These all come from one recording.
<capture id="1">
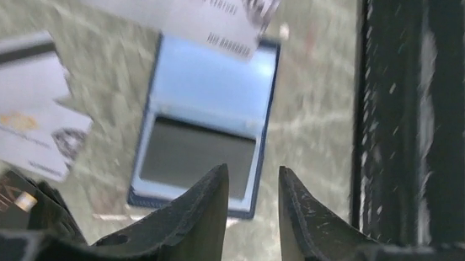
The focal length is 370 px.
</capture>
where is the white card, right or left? Left
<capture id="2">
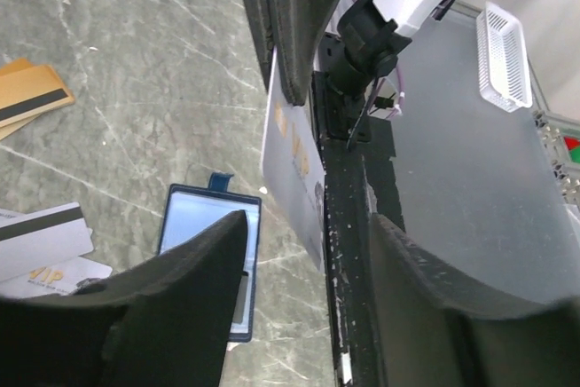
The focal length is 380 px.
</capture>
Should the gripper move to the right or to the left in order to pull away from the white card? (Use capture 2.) Right
